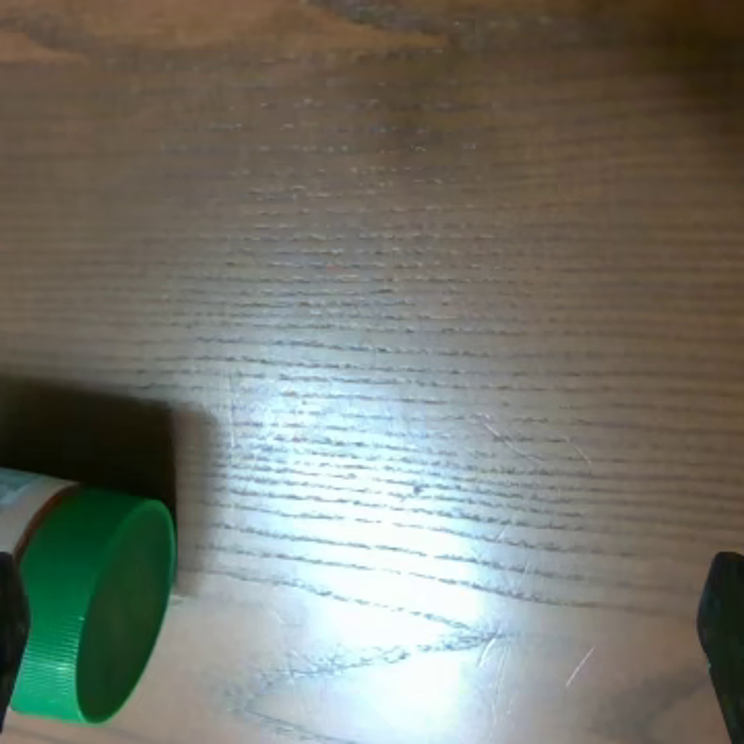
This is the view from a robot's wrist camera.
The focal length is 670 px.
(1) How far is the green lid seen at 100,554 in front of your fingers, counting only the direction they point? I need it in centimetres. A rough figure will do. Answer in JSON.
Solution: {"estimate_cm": 7}
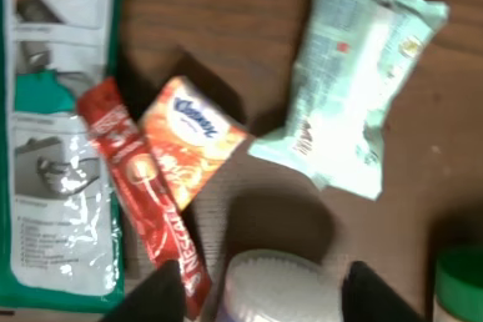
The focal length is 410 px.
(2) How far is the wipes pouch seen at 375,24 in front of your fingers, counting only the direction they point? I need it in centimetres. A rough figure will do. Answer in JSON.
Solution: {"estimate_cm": 16}
